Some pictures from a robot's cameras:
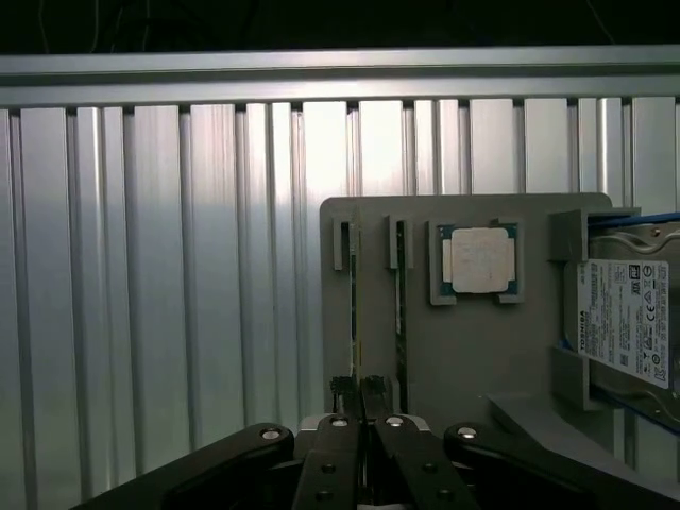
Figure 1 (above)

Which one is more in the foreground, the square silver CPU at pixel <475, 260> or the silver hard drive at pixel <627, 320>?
the silver hard drive

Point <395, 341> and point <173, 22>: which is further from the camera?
point <173, 22>

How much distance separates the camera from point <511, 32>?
111.6cm

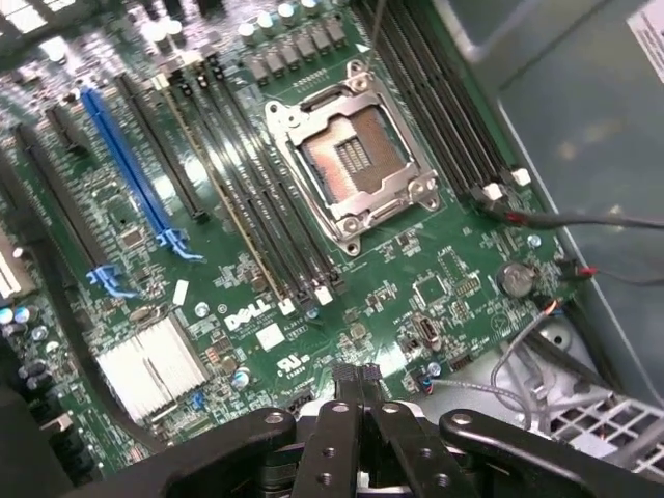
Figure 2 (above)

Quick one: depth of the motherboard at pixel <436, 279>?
24.8cm

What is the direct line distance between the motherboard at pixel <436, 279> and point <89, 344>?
20.3cm

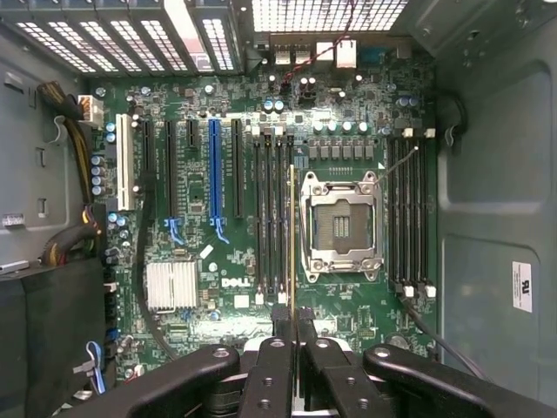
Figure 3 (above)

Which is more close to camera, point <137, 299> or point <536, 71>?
point <536, 71>

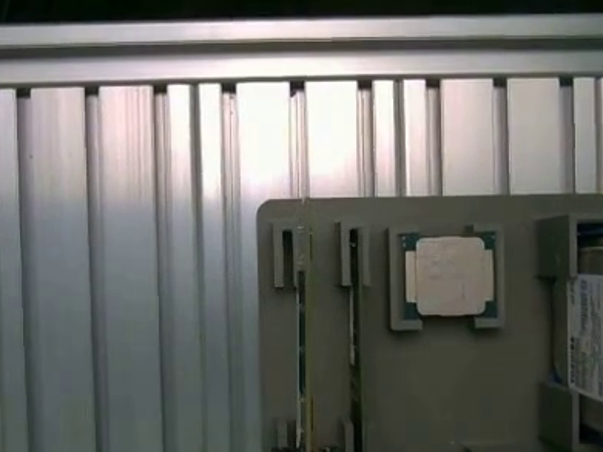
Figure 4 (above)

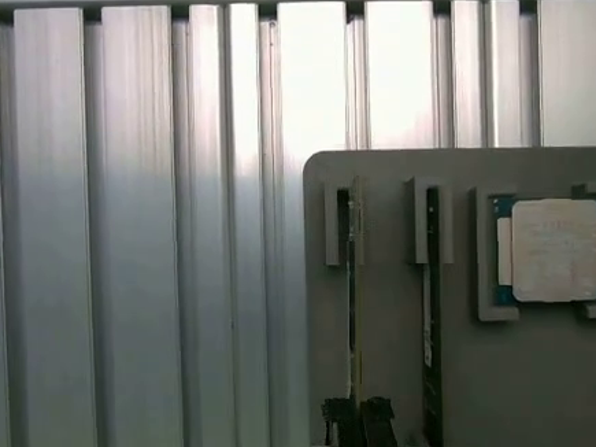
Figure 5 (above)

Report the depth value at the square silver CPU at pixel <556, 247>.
21.9cm

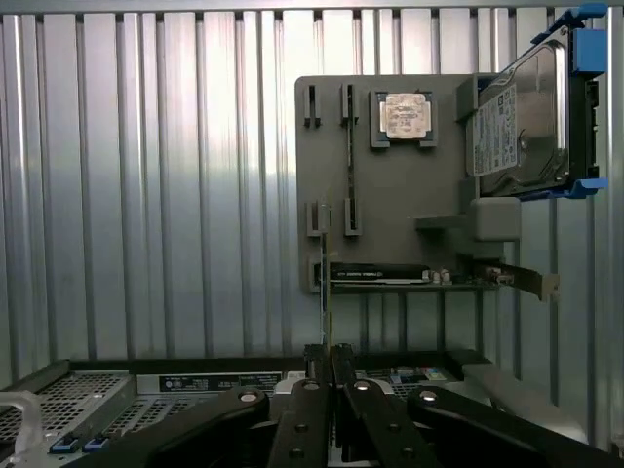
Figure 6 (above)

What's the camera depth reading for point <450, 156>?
38.0cm

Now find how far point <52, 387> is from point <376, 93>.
40.6cm

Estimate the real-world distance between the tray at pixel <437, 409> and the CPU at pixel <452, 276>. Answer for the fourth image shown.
7.7cm

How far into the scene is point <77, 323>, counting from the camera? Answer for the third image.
25.5cm

